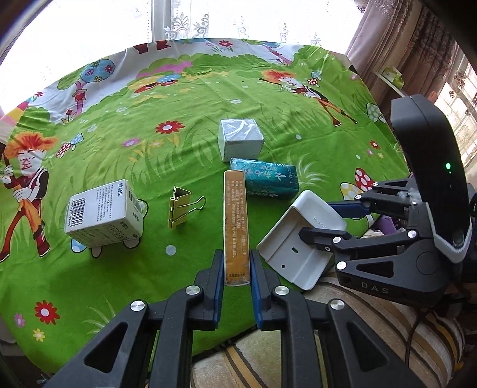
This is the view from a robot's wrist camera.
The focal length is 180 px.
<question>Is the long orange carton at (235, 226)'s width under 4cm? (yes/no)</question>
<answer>Yes</answer>
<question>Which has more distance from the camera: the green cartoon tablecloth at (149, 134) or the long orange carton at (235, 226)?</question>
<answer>The green cartoon tablecloth is the farther one.</answer>
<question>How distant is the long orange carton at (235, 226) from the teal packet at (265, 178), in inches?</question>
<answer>It comes to 2.9in.</answer>
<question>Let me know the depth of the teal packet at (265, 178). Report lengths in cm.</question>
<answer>Approximately 17.1cm.</answer>
